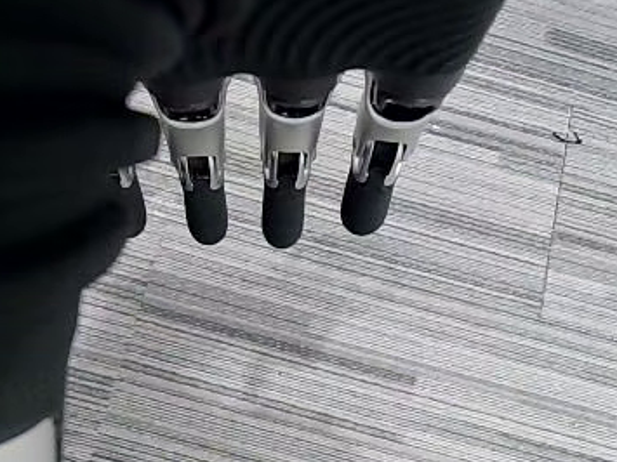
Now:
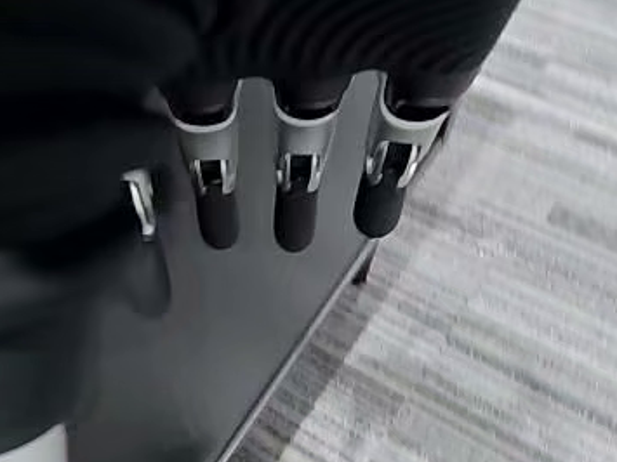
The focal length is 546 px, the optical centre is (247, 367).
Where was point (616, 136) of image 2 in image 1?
hidden
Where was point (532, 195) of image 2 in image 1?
hidden
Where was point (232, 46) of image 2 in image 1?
on the gripper
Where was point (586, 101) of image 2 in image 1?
hidden
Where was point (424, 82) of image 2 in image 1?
on the gripper
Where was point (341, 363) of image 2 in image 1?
hidden
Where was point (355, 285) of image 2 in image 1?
hidden
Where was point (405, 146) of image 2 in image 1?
on the gripper
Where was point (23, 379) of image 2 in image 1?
on the gripper
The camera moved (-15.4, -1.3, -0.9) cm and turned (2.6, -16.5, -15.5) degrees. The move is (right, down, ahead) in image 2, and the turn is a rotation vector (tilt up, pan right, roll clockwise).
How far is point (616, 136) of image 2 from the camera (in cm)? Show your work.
In image 1: hidden, so can't triangulate
Depth by eye ≈ 67.4 cm
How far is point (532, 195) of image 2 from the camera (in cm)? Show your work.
In image 1: hidden, so can't triangulate
Depth by eye ≈ 66.9 cm
